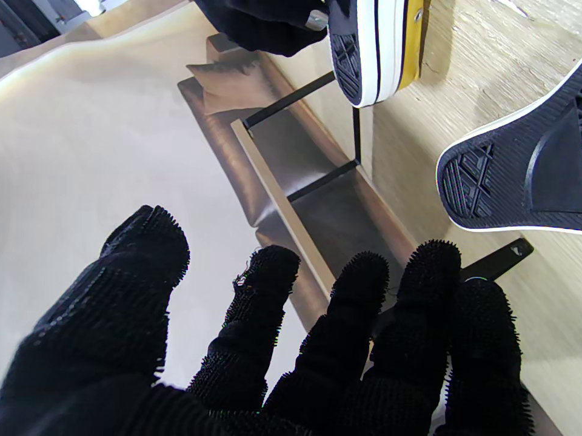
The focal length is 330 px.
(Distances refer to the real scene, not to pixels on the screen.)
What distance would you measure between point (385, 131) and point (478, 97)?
0.170 m

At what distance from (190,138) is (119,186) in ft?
0.552

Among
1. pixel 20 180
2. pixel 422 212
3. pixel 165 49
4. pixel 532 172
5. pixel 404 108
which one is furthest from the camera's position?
pixel 165 49

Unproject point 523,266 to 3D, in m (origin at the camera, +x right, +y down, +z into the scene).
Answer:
(0.199, 0.042, 0.288)

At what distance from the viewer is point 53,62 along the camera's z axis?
74.5cm

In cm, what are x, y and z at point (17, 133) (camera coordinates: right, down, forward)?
(-57.9, -17.9, 68.4)

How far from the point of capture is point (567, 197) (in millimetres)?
139

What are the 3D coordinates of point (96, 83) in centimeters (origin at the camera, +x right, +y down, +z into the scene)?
(-42.8, -29.5, 72.5)

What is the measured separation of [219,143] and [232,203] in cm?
13.4

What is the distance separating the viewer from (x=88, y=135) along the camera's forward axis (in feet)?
2.227

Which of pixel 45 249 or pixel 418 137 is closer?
pixel 418 137

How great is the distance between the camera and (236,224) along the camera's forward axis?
0.604 meters

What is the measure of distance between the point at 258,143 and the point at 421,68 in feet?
1.361

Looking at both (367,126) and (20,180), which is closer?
(367,126)

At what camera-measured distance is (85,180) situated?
0.642 meters

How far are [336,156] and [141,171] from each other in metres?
0.379

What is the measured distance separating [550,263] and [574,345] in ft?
0.270

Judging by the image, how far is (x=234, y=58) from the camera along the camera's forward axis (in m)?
0.748

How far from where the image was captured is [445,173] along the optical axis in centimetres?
23.1

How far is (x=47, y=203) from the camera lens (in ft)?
2.052

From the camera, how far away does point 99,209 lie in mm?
620

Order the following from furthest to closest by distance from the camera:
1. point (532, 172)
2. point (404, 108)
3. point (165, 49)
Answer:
1. point (165, 49)
2. point (404, 108)
3. point (532, 172)
